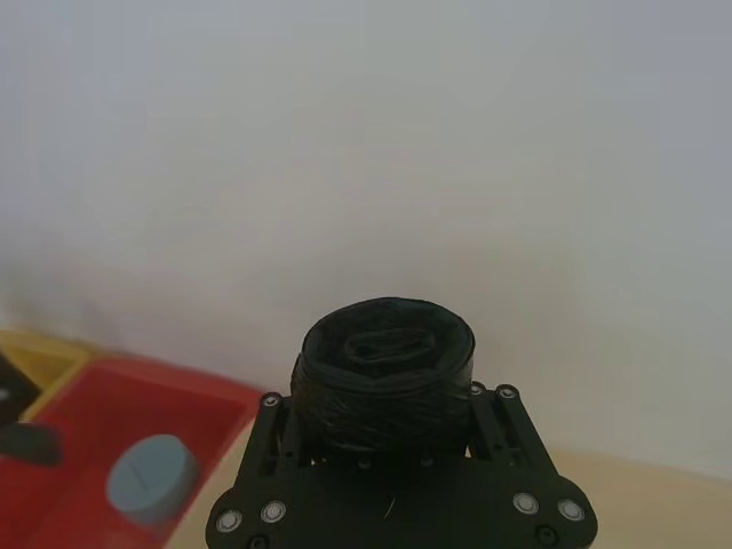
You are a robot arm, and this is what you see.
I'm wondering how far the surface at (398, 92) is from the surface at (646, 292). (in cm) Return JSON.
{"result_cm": 12.1}
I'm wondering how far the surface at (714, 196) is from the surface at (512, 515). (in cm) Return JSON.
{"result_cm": 12.0}
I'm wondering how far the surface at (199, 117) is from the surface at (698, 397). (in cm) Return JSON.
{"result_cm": 25.7}
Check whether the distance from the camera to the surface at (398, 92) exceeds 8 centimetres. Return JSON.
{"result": true}
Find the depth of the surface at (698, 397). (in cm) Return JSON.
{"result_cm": 19.5}
